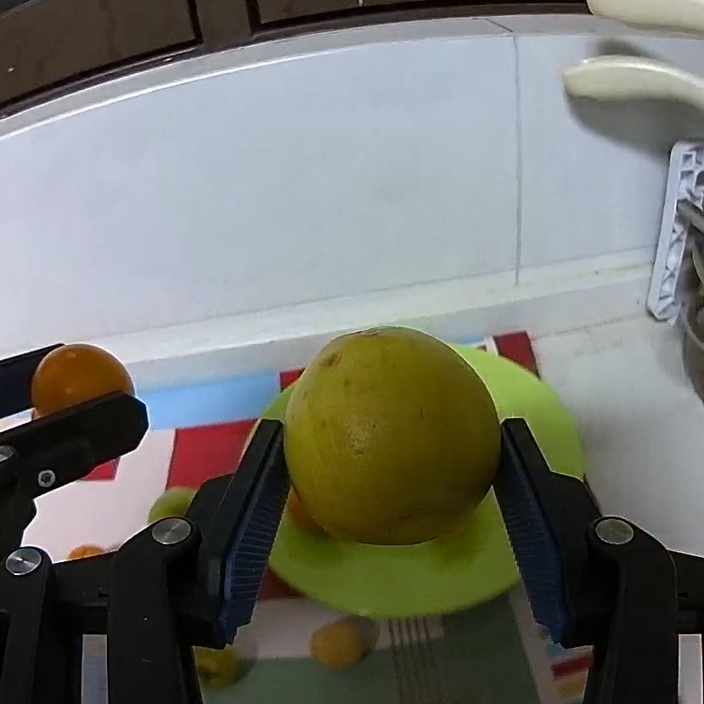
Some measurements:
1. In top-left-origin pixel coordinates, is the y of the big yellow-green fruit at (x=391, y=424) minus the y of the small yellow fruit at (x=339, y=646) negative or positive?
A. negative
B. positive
A. negative
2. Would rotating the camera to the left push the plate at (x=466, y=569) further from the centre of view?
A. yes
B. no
A. yes
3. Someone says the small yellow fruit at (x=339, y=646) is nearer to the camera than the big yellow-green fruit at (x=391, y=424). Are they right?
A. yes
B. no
B. no
